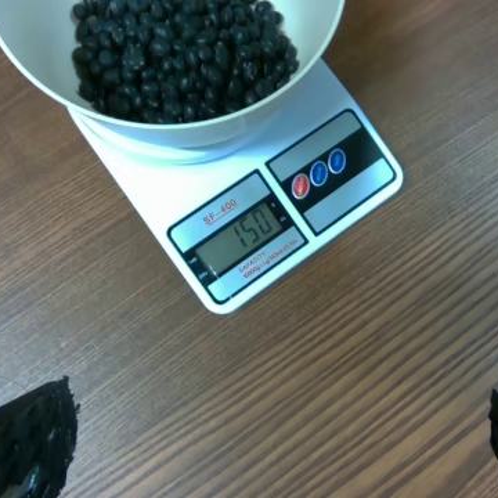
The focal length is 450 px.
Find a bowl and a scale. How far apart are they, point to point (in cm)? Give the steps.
Bowl: at (31, 25), depth ≈ 21.7 cm
Scale: at (248, 201), depth ≈ 27.3 cm
Gap in the image plane ≈ 12.9 cm
Depth gap = 27.3 − 21.7 = 5.6 cm
Distance = √(gap in the image plane² + depth gap²) = √(12.9² + 5.6²) = 14.1 cm
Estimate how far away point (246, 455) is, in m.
0.271
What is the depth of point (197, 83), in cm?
23.5
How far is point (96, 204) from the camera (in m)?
0.286
